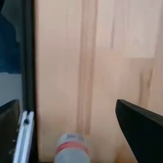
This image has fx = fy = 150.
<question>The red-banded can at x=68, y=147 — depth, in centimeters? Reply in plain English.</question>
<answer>Maybe 22.5 cm.</answer>
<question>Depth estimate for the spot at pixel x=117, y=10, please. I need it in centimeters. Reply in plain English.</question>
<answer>23.1 cm or so.</answer>
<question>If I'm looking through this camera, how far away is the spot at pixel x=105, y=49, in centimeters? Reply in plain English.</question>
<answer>24.3 cm.</answer>
